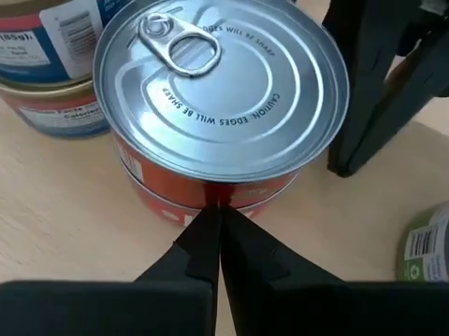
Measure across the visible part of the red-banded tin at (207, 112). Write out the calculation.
Physical size ≈ 7.6 cm
Opposite edges: (103, 112), (345, 112)
Size in the image = 345 − 103 = 242 px
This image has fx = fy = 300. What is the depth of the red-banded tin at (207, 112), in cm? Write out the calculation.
Depth = focal length × physical size / size in the image = 300 × 7.6 / 242 = 9.4 cm
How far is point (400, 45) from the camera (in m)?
0.13
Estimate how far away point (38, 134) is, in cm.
16.6
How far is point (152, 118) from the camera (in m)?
0.09
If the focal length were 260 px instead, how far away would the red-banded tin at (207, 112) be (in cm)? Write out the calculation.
Depth = focal length × physical size / size in the image = 260 × 7.6 / 242 = 8.2 cm
